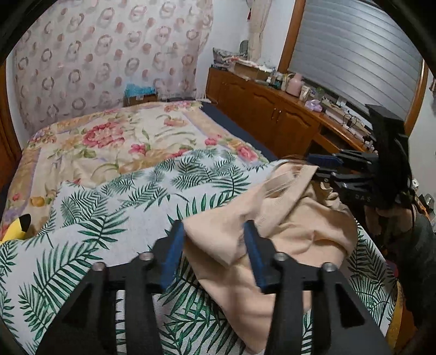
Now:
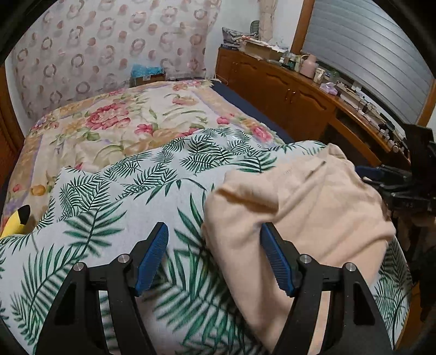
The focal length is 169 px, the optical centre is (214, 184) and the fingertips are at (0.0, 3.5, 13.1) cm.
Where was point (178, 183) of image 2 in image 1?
[168, 197]
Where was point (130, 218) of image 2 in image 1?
[132, 222]
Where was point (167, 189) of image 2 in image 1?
[160, 201]
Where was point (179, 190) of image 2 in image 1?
[169, 202]
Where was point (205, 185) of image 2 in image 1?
[190, 199]
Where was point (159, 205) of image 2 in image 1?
[154, 213]
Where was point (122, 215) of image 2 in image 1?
[125, 220]
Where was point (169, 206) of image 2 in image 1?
[162, 214]
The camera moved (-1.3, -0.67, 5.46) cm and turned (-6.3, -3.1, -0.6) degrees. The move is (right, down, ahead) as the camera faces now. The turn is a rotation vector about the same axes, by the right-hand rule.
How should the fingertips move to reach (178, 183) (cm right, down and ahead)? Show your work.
Same point in image 1: (168, 197)
Lens distortion: small
Without the rotation = (168, 197) rotated by (6.3, 3.1, 0.6) degrees = (178, 178)
Disparity in y = 178 - 183 = -5 px, too small to triangulate
Depth by eye ≈ 17.2 cm
Right of the camera = (x - centre x) · depth / focal length = (178 - 214) · 17.2 / 169 = -3.7 cm
Down from the camera = (y - centre y) · depth / focal length = (183 - 184) · 17.2 / 169 = -0.1 cm
Offset = (right, down, depth) - fingertips = (-3.7, -0.1, 17.2) - (0.0, 3.5, 13.1) = (-3.7, -3.6, 4.1) cm
Between the fingers? no
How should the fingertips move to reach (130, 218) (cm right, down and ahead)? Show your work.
Same point in image 1: (132, 222)
Lens distortion: too large to triangulate
Depth by eye ≈ 13.7 cm
Right of the camera ≈ -7.5 cm
Down from the camera ≈ 3.0 cm
Offset = (right, down, depth) - fingertips = (-7.5, 3.0, 13.7) - (0.0, 3.5, 13.1) = (-7.5, -0.5, 0.6) cm
Between the fingers? no
